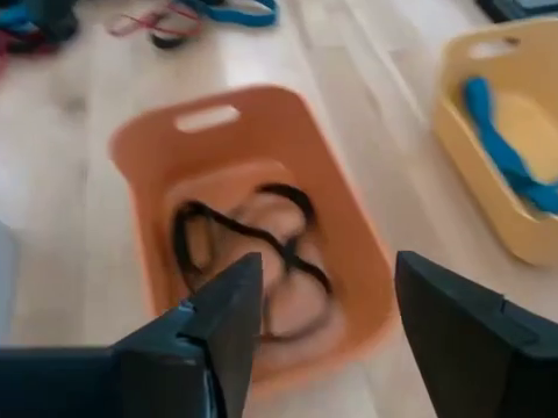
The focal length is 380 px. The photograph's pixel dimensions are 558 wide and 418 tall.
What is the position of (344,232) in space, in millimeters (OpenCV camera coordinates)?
(45, 16, 260)

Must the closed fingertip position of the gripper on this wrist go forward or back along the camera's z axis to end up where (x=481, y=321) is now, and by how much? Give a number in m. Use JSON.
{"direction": "back", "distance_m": 0.045}

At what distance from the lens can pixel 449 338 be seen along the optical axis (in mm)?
75

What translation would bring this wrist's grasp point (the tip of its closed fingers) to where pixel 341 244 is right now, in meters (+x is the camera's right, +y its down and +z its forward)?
(0.031, 0.007, 0.159)

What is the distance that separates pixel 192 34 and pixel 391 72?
0.236 meters

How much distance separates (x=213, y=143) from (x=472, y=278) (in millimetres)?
232

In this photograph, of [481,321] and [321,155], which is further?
[321,155]

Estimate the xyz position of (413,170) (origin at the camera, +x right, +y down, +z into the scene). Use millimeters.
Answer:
(122, -36, 341)

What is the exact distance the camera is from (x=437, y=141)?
35.8 centimetres

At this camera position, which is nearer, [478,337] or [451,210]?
[478,337]

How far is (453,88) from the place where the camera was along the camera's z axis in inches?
13.80

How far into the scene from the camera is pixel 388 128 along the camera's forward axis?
36.8cm

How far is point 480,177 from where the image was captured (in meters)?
0.298

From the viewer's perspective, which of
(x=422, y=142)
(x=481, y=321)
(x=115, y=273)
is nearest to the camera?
(x=481, y=321)

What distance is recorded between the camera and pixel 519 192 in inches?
12.28

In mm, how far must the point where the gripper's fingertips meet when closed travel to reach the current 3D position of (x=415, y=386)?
190

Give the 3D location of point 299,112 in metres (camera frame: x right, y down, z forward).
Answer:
(0.015, -0.073, 0.283)

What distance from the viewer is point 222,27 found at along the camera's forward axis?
0.456 metres

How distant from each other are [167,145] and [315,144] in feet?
0.379

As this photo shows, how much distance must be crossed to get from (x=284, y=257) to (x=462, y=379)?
22.5 cm

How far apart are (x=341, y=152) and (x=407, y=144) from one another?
6.5cm

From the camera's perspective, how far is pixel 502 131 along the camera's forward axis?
359mm

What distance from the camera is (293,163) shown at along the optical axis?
32.4cm

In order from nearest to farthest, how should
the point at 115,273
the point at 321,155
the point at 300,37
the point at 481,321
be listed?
the point at 481,321 < the point at 321,155 < the point at 115,273 < the point at 300,37

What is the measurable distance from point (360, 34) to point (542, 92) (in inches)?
8.04

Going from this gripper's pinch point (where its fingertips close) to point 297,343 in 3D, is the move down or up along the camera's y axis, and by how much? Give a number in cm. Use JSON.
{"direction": "down", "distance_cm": 7.5}
